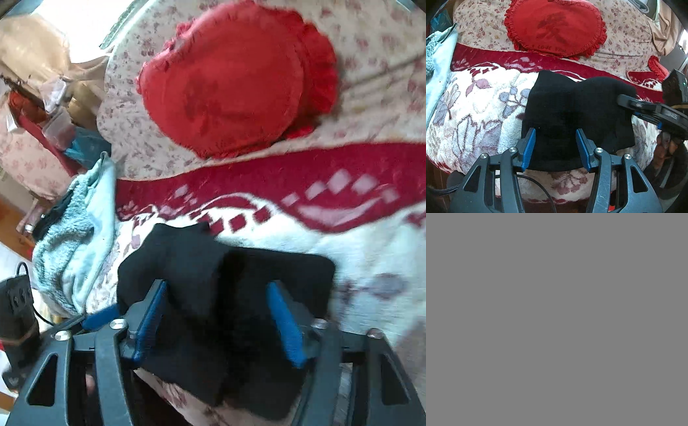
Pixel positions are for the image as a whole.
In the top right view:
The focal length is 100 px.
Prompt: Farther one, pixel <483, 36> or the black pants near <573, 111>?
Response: Pixel <483, 36> is deeper.

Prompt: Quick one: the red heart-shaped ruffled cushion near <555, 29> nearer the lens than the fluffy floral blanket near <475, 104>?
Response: nope

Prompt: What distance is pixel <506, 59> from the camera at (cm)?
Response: It's 25.9 centimetres away.

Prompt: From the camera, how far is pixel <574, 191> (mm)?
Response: Somewhere near 143 millimetres.

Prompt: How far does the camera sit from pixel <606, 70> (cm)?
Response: 43.3 centimetres.

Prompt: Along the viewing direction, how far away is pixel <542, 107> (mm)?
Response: Approximately 135 millimetres.

